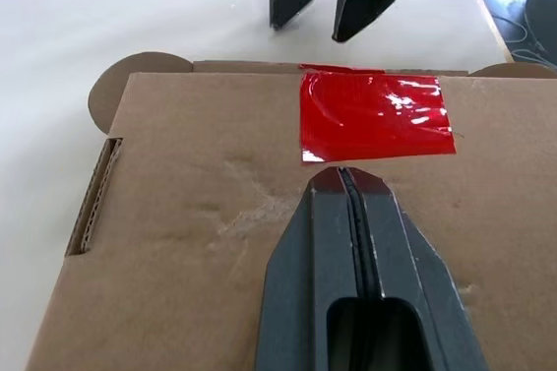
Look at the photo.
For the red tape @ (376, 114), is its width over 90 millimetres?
no
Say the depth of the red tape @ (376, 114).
Depth: 12.2 centimetres.
